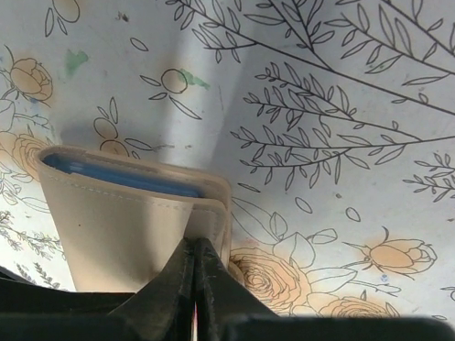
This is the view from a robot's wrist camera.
from the fingertips, is the tan wallet under 4 cm away
Answer yes or no.
Answer:
yes
